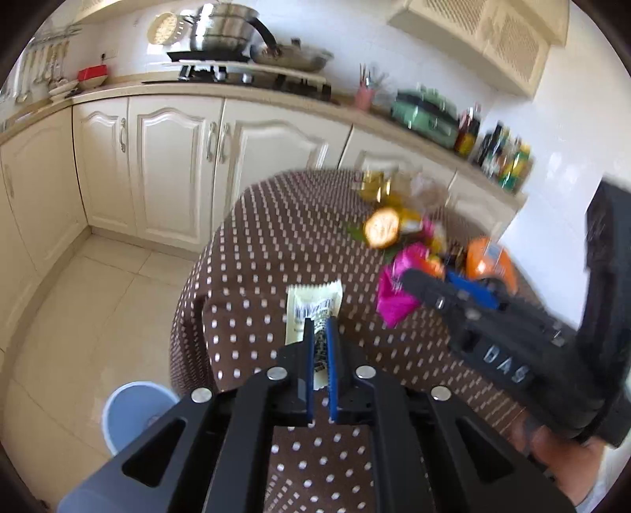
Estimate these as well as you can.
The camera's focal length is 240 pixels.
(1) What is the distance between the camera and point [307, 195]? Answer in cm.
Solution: 30.7 cm
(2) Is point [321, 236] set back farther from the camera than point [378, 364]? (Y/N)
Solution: Y
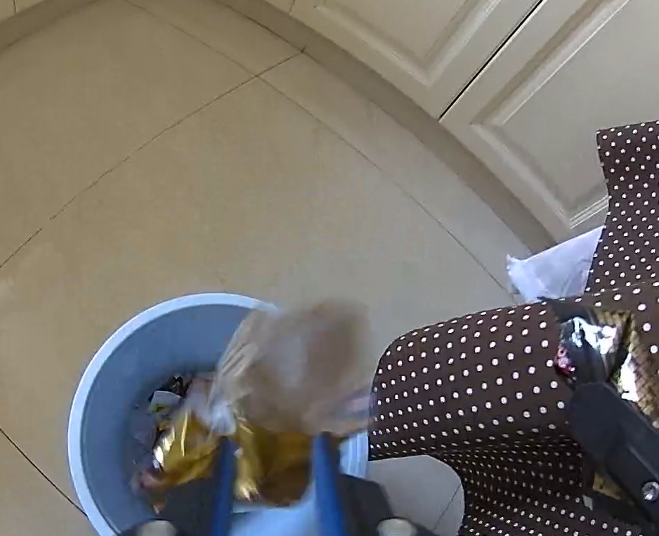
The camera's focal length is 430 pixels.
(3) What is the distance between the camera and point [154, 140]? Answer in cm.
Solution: 71.0 cm
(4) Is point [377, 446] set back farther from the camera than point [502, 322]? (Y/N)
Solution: Y
